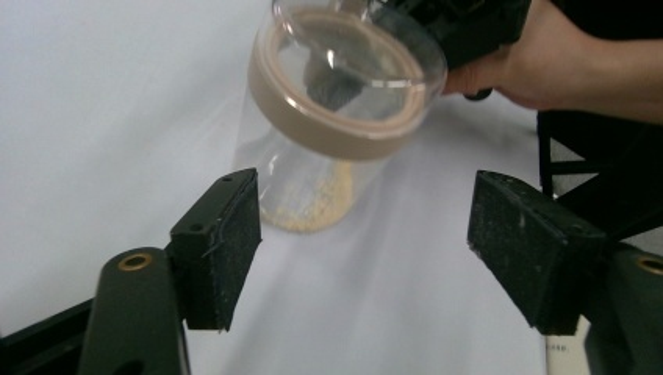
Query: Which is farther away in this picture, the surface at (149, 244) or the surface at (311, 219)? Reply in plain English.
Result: The surface at (311, 219), I'd say.
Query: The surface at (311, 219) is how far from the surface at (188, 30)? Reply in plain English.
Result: ~0.177 m
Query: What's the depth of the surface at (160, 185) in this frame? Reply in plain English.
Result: The surface at (160, 185) sits about 0.186 m away.
